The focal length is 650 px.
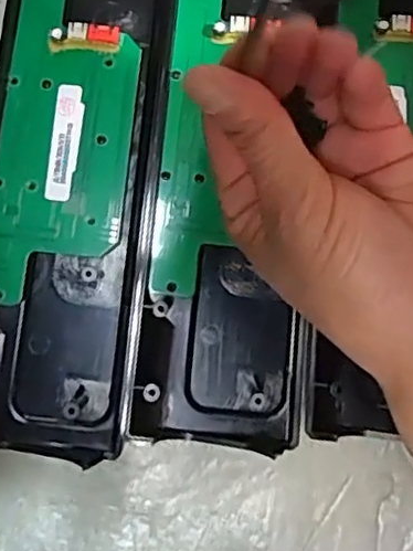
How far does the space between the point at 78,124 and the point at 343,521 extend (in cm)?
19.1

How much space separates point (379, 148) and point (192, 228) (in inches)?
3.32

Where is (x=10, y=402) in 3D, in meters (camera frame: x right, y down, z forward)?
(-0.078, 0.048, 0.270)

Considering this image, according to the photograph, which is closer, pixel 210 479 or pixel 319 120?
pixel 319 120

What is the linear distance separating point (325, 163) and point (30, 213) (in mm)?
123

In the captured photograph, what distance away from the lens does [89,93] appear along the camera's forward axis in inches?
10.43

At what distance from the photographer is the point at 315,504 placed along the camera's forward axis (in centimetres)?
27.7

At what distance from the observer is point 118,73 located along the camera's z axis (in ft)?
0.873

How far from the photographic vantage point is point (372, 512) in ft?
0.919

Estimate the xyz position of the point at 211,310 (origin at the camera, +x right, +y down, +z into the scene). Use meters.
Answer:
(0.002, 0.013, 0.276)

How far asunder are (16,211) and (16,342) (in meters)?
0.054

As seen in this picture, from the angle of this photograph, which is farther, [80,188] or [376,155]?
[80,188]

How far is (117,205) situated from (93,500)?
0.380 ft

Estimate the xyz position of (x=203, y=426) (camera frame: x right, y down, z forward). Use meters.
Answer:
(-0.001, 0.057, 0.273)

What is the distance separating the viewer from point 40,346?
27.4 centimetres

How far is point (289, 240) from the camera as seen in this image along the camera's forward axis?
0.626 ft

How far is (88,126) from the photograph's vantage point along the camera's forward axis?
0.265m

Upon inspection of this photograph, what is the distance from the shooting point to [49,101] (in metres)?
0.264

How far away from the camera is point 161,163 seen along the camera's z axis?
26.4 centimetres

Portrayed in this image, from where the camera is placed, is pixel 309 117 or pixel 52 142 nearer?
pixel 309 117

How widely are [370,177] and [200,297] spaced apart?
0.094 meters
